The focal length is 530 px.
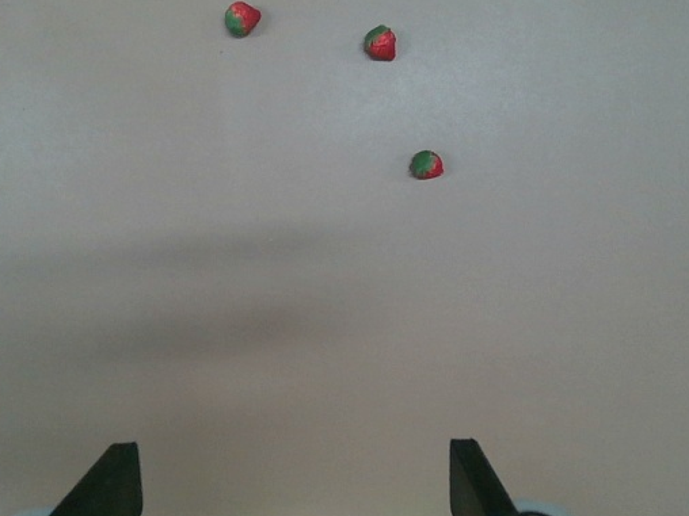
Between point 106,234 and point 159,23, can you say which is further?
point 106,234

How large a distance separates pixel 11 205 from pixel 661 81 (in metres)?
0.752

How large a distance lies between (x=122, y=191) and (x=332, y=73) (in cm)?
27.8

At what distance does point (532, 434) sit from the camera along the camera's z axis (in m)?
0.666

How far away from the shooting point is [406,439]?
66.7 centimetres

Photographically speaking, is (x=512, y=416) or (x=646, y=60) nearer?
(x=646, y=60)

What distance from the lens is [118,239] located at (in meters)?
0.614

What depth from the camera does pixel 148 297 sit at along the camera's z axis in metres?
0.628

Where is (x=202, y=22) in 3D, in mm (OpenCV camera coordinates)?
(-155, -258, 566)

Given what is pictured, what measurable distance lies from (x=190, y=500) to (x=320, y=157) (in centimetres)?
47.7

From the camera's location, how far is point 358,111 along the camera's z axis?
0.586m

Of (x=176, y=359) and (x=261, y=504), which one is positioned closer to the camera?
(x=176, y=359)

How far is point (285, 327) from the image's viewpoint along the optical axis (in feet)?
2.089

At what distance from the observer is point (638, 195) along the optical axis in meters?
0.604

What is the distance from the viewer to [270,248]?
0.618m

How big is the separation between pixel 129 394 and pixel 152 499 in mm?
151

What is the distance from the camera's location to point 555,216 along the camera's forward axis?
61.0cm

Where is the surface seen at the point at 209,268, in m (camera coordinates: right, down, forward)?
(-0.161, 0.013, 0.622)

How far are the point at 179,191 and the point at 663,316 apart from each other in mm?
593

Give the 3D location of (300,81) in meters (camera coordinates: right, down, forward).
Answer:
(-0.049, -0.196, 0.580)

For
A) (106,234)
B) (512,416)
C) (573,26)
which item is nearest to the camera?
(573,26)

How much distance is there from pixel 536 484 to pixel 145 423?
0.507 metres

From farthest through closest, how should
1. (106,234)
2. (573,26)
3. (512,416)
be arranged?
(512,416) → (106,234) → (573,26)
